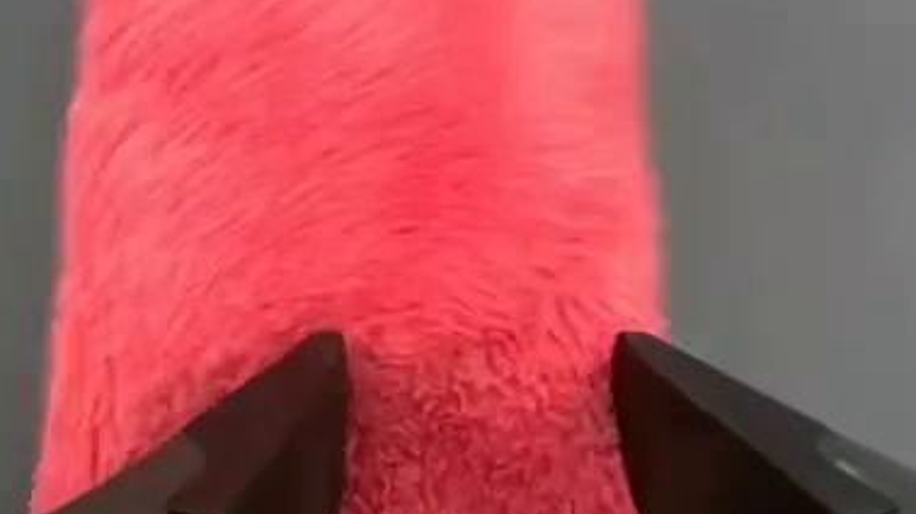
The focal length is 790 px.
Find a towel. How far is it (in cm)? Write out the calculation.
Pixel: (359, 170)
Opposite edges: (61, 202), (658, 240)
Span in the image = √((658 − 61)² + (240 − 202)²) = 598 px
Actual span ≈ 8.6 cm
Depth = focal length × actual span / span in the image = 790 × 8.6 / 598 = 11.4 cm
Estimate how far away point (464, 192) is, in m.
0.113
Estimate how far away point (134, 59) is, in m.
0.110
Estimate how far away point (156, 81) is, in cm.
11.0
